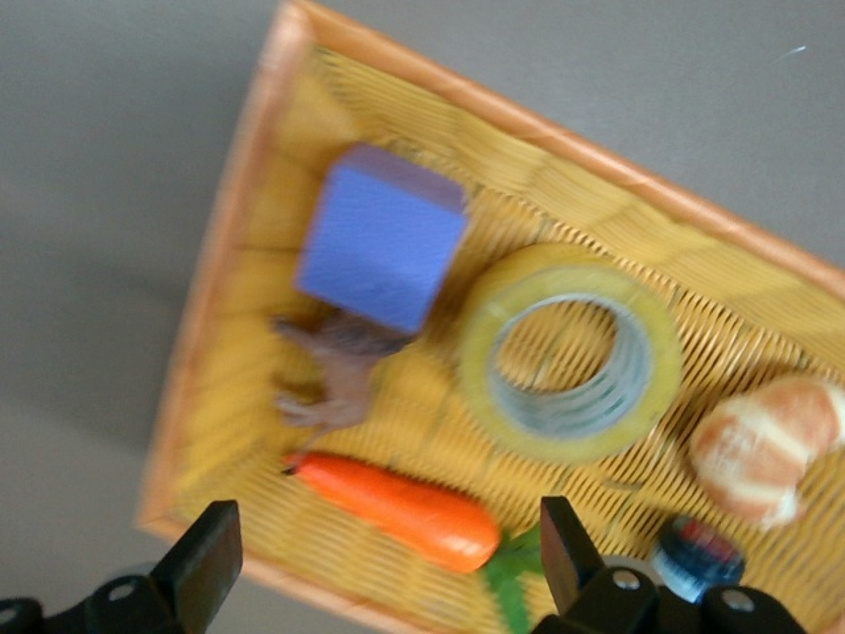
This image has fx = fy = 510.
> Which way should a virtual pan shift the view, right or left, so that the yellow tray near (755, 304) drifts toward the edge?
left
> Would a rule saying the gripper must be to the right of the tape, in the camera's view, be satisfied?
no
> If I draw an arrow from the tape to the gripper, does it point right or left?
left
